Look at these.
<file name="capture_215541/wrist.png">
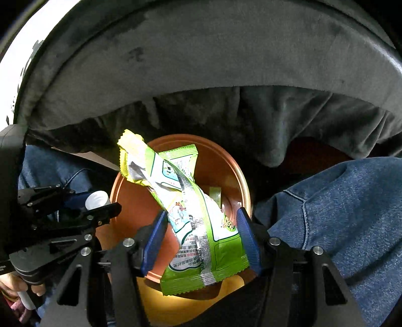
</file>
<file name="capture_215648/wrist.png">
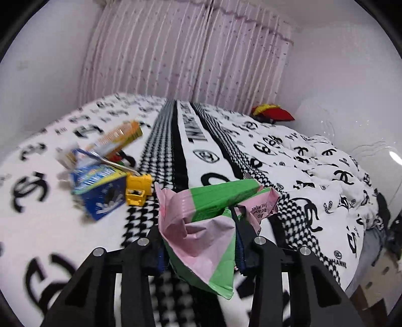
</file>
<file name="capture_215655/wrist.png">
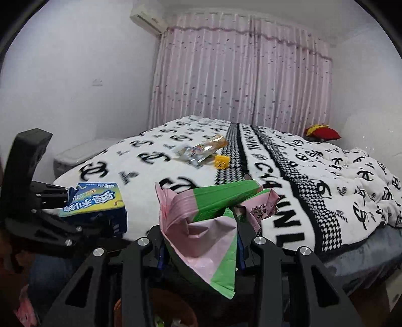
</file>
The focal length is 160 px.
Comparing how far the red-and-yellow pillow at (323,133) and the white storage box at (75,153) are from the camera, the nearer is the white storage box.
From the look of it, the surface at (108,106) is 147.7 centimetres from the camera.
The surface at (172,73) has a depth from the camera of 214.1 centimetres.
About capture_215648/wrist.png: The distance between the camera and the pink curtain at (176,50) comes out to 155.0 centimetres.
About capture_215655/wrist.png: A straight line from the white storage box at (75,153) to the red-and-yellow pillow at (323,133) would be 278.5 centimetres long.
